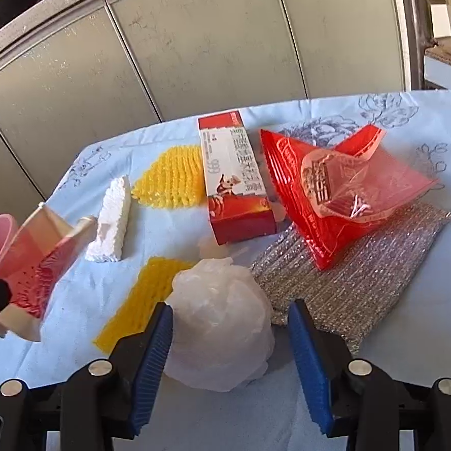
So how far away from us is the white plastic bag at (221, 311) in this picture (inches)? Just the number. 4.7
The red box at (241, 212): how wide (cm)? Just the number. 3.8
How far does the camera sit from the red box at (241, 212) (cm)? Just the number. 19.4
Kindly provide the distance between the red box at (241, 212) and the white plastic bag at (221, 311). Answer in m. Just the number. 0.087
